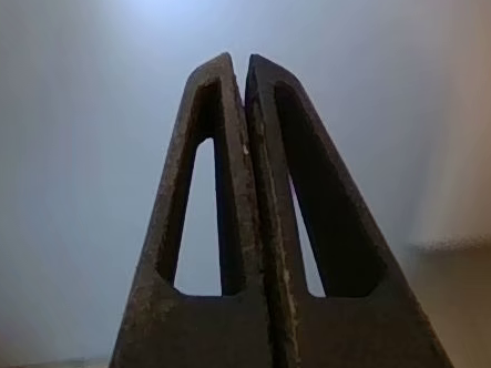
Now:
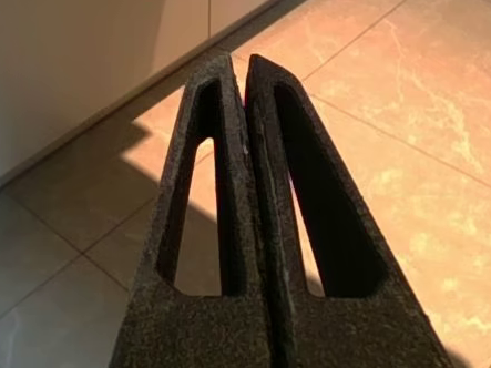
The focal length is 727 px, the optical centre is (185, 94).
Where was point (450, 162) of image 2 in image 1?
out of view
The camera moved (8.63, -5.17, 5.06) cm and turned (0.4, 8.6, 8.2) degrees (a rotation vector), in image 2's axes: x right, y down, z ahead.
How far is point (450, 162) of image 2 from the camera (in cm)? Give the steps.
In image 1: out of view, so can't triangulate
Estimated depth ≈ 133.4 cm
